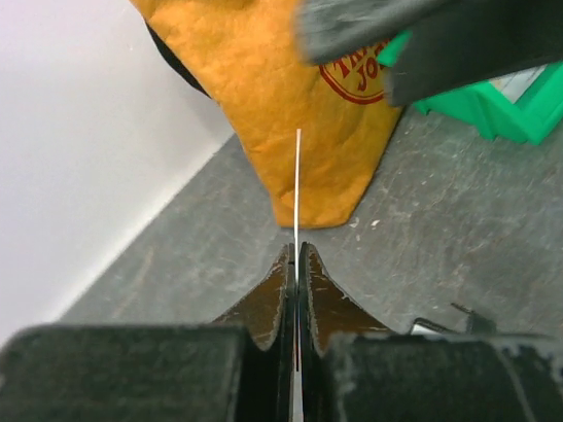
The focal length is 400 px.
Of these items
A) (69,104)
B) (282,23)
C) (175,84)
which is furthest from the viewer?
(175,84)

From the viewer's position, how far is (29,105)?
1.879 ft

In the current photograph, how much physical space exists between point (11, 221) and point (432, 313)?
0.624m

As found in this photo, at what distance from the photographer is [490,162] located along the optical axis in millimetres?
368

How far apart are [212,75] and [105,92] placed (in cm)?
31.3

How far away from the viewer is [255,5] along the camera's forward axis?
13.85 inches

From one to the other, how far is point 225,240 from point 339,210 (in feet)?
0.601

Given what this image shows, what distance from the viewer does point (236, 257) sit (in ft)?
1.697

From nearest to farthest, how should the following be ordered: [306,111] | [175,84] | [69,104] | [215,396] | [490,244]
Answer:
[215,396] < [490,244] < [306,111] < [69,104] < [175,84]

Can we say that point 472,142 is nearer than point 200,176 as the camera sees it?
Yes

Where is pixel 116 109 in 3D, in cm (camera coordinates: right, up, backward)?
(-24.9, 15.4, -62.0)

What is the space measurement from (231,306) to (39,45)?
16.83 inches

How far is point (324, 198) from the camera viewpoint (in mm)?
433

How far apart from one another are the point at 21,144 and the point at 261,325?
0.642 m

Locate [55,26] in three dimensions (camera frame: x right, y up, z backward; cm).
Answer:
(-29.9, 24.5, -54.1)

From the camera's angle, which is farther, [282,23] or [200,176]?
[200,176]

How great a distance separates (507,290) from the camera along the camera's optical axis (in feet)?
0.998

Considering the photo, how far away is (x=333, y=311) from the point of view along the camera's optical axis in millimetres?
87

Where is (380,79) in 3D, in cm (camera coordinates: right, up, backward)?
(10.8, 14.3, -43.2)

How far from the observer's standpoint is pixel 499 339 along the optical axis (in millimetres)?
32

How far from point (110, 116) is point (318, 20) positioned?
61.1 centimetres

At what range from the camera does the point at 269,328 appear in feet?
0.252

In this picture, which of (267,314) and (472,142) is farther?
(472,142)
